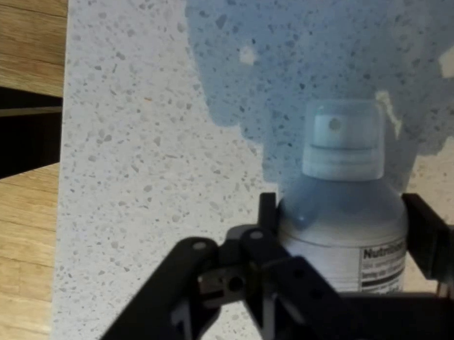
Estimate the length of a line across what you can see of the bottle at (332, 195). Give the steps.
True size ≈ 4.8 cm
Endpoints: (285, 194), (399, 197)
Size in the image = √((399 − 285)² + (197 − 194)²) = 114 px
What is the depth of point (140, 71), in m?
0.179
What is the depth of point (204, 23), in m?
0.171
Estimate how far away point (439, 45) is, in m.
0.167
